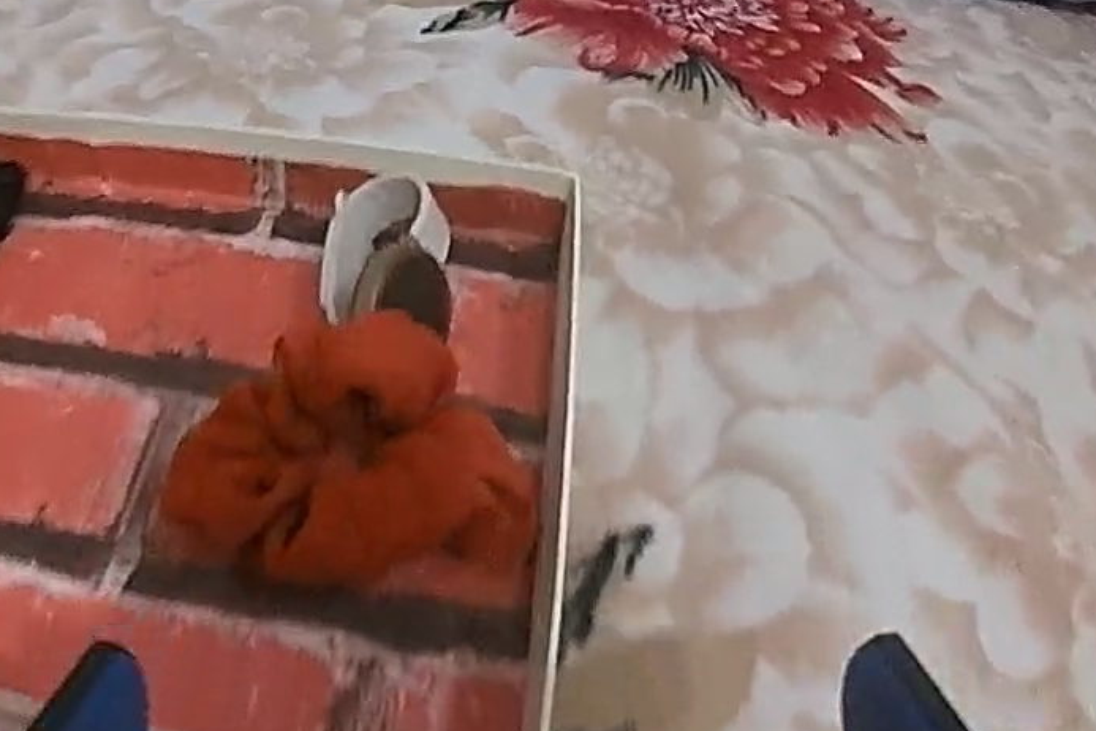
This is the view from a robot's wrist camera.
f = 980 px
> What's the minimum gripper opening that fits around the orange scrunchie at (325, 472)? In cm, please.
9.2 cm
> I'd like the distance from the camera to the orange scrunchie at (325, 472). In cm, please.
25.7 cm
